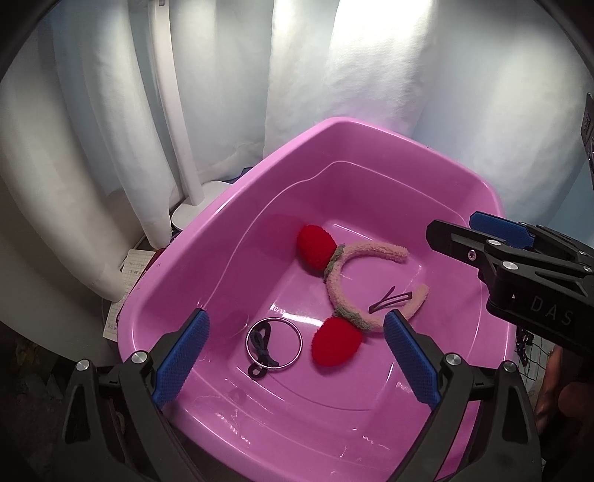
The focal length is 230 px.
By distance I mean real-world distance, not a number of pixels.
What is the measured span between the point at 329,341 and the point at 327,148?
242 mm

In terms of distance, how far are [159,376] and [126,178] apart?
0.283 metres

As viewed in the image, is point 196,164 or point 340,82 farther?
point 196,164

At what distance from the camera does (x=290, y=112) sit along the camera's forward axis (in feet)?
1.077

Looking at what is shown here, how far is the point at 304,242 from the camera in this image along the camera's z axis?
1.041 feet

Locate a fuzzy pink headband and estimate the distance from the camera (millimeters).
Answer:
(336, 286), 296 millimeters

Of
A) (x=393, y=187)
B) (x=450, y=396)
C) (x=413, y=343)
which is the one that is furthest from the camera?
(x=393, y=187)

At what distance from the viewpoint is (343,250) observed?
0.332 metres

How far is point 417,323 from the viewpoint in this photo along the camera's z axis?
0.283 metres

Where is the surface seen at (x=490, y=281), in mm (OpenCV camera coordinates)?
(83, 15, 71)

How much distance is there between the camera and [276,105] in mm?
309

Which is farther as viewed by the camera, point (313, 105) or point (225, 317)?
point (313, 105)

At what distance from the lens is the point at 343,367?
0.261 m

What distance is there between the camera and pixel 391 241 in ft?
1.208

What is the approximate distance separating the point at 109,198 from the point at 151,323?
29.5 cm

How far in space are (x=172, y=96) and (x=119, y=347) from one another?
0.311 meters

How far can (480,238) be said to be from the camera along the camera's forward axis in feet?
0.294

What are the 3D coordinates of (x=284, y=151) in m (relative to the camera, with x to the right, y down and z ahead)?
(-0.013, -0.094, 0.209)

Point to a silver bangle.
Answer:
(297, 336)

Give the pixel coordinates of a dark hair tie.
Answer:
[260,350]

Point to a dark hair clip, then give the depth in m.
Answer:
(390, 299), 0.304 m

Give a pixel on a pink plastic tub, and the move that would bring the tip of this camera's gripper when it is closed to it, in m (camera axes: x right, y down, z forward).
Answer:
(208, 256), offset (-0.068, -0.028, 0.035)
